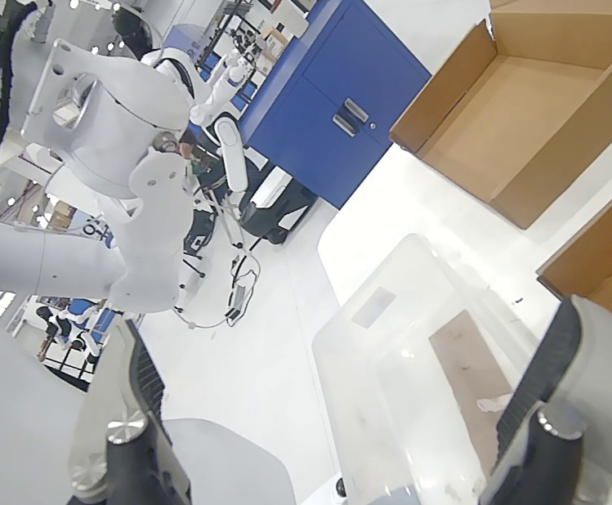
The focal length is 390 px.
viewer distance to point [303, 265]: 2.534 m
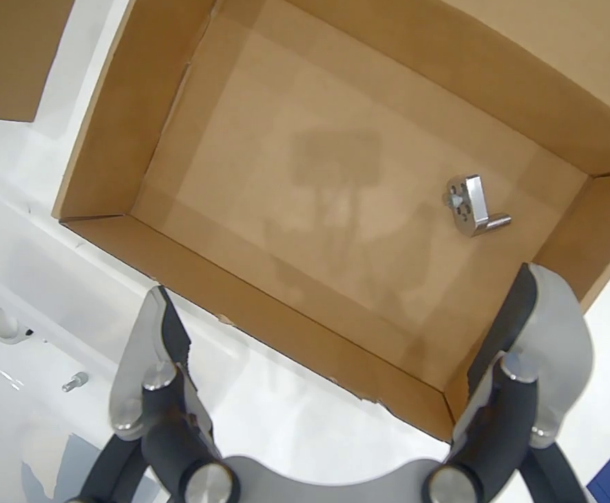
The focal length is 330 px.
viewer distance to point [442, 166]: 0.240 m
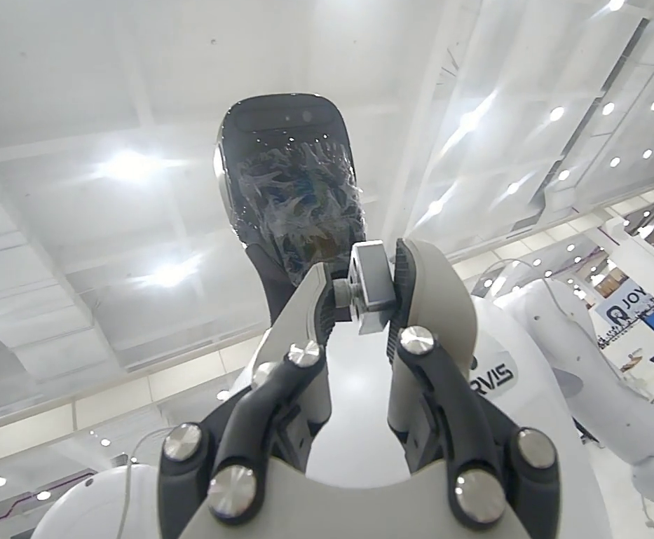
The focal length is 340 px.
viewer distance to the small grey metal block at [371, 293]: 0.116 m
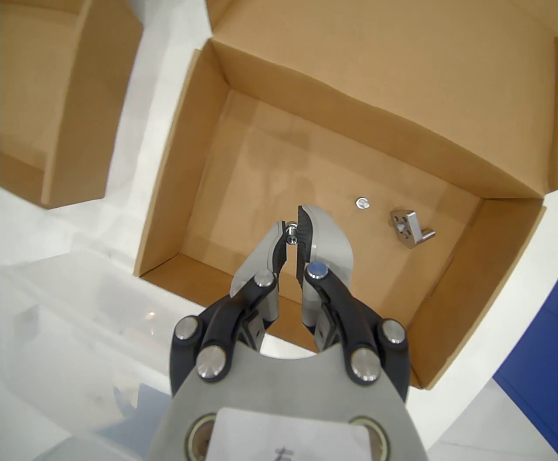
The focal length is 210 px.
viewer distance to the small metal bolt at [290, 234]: 0.125 m
